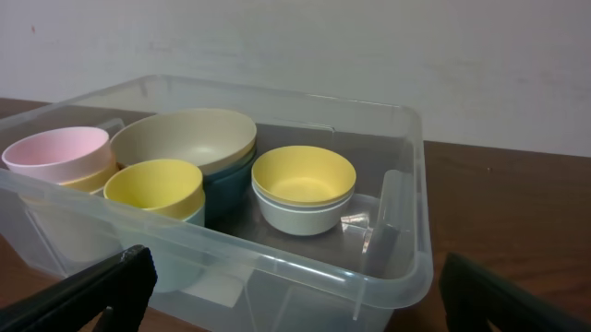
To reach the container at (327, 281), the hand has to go right.
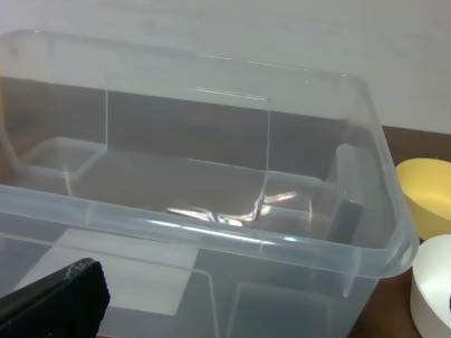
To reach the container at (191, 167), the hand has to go left.
